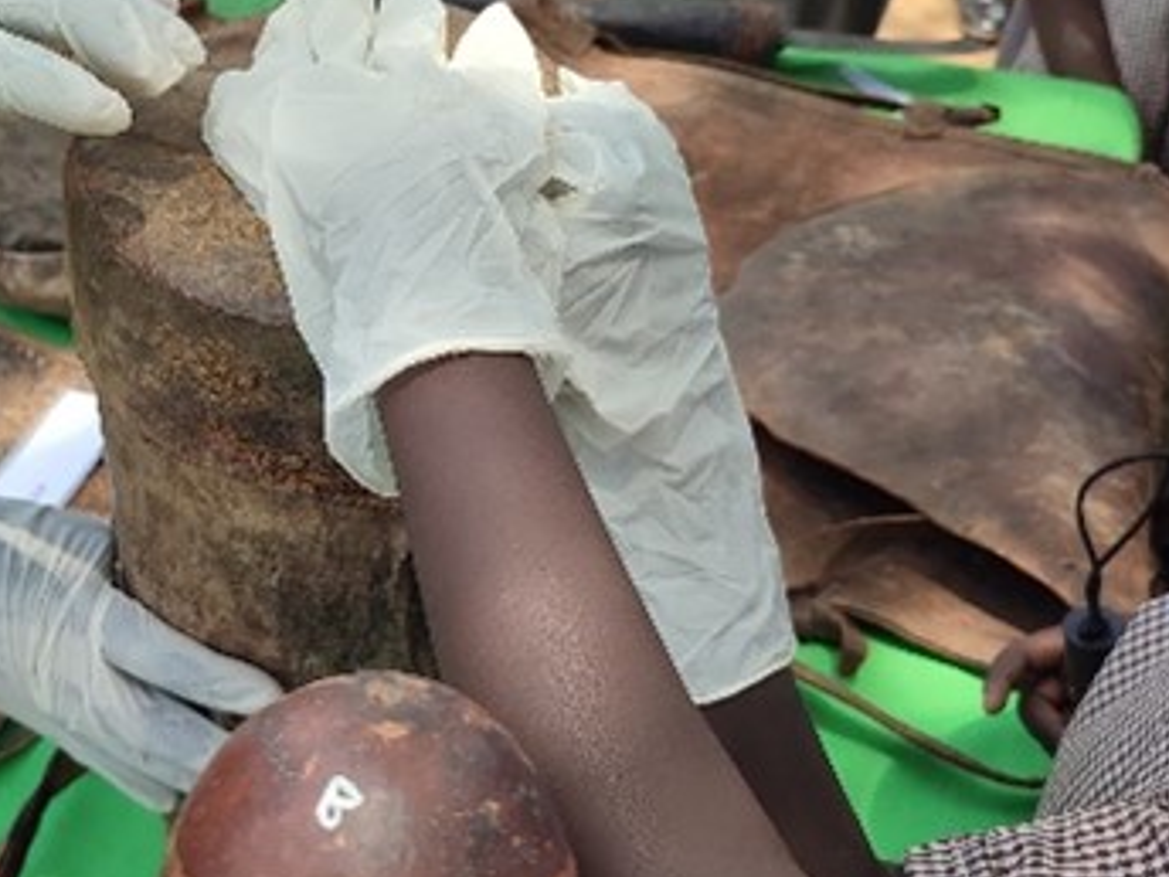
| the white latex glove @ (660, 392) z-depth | 34.3 inches. |
